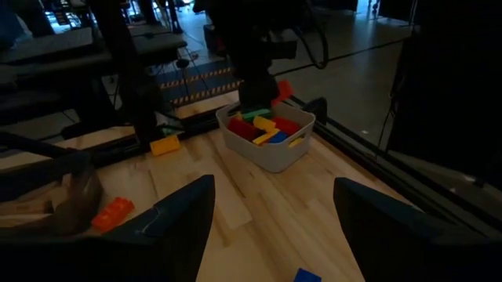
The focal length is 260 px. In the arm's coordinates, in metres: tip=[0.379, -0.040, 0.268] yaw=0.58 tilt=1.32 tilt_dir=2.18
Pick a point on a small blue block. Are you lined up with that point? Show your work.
Small blue block: at (279, 137)
Where the gripper would land, going straight down: below the image
Offset right in the image ≈ 0.020 m
Offset up in the image ≈ 0.357 m
Image right, in the arm's axes = (cos(yaw), sin(yaw)) = (cos(0.58), sin(0.58)) = (0.836, 0.548)
Image up, in the arm's axes = (-sin(yaw), cos(yaw)) = (-0.548, 0.836)
Move = offset right × image right + offset up × image up = 0.020 × (0.836, 0.548) + 0.357 × (-0.548, 0.836) = (-0.179, 0.309) m
Target = tip + move = (0.379, -0.040) + (-0.179, 0.309) = (0.200, 0.269) m
Distance to move = √((-0.179)² + 0.309²) = 0.357 m
Lined up (within 0.02 m)? 0.357 ≥ 0.02, so no
